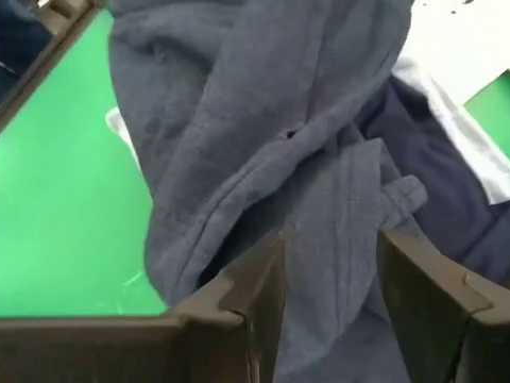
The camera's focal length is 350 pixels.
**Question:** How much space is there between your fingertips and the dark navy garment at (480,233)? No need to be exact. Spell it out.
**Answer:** One hundred twenty-five millimetres

